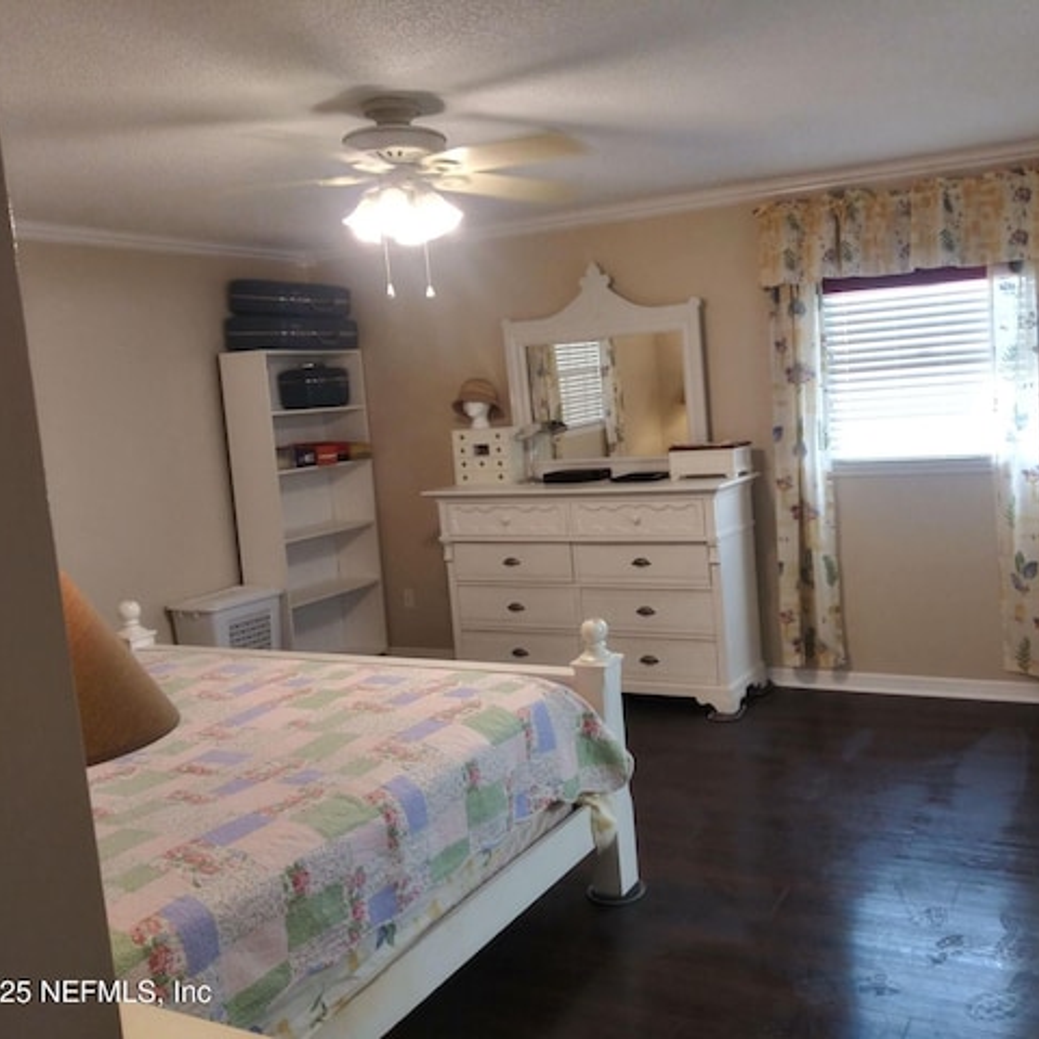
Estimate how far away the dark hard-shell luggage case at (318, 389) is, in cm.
548.4
